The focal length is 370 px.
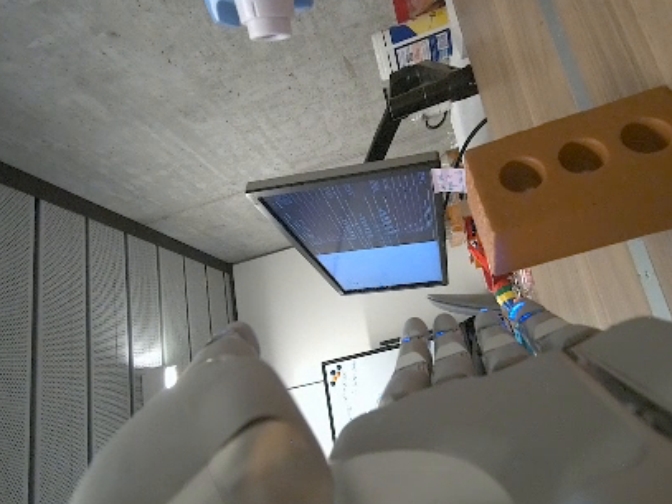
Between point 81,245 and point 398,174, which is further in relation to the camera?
point 81,245

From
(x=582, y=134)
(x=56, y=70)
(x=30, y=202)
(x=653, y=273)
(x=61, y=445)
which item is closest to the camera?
(x=582, y=134)

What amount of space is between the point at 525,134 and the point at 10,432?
5.537 feet

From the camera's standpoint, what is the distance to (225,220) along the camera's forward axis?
216.8cm

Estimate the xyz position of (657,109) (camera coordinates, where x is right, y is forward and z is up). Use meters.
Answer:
(0.151, 0.162, 0.061)

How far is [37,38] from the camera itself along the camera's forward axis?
45.23 inches

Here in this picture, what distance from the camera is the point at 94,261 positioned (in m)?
1.763

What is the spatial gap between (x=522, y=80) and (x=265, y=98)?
1179 millimetres

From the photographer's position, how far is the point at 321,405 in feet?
7.555

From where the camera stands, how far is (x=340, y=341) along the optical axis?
244.7 cm

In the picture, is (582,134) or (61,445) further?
(61,445)

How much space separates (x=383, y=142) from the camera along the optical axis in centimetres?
92.9

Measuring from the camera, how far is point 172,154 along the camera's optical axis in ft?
5.299

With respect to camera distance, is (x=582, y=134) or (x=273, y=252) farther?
(x=273, y=252)

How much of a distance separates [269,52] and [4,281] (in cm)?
117.3

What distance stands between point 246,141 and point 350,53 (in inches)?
21.79

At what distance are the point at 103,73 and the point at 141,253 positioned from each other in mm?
968

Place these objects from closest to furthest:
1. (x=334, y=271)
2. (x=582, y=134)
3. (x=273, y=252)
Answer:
(x=582, y=134), (x=334, y=271), (x=273, y=252)

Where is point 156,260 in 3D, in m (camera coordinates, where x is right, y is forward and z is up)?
(-0.962, 2.112, -0.053)

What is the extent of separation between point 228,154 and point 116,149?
0.403m

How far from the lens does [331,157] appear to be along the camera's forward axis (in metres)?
1.762

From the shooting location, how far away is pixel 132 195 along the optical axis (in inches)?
71.96

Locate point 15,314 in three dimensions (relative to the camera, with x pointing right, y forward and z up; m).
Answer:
(-1.114, 1.405, -0.212)
